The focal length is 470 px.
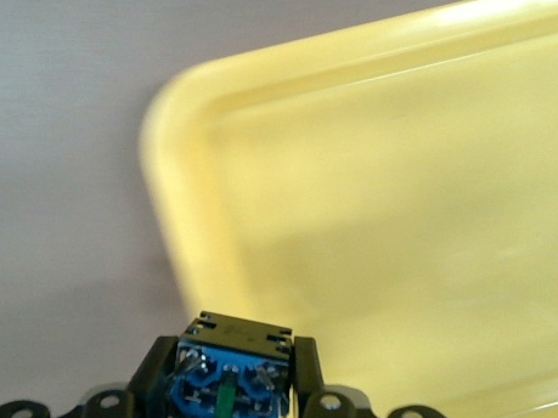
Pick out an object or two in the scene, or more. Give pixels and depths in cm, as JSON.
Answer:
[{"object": "button", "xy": [227, 384], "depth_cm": 13.7}]

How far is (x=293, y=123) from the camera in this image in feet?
0.748

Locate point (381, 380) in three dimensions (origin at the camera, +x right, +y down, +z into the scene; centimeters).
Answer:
(5.8, 9.9, 27.4)

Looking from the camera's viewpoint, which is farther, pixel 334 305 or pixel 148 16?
pixel 334 305

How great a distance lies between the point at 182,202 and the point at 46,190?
0.073 m

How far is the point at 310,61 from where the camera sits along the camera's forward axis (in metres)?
0.200

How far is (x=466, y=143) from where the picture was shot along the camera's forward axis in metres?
0.241

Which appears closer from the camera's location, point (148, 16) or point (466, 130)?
point (148, 16)

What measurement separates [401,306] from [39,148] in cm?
20.3

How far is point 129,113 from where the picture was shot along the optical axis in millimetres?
218

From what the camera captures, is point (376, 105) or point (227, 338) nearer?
point (227, 338)

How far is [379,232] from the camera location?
0.817 ft

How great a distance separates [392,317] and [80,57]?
20.7 centimetres

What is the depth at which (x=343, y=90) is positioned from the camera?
8.91 inches

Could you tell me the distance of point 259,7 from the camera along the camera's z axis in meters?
0.212

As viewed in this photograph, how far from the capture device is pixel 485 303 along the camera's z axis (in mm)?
268

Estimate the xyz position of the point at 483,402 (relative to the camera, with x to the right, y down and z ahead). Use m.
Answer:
(0.122, 0.116, 0.286)

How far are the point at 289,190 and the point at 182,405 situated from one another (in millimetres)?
125
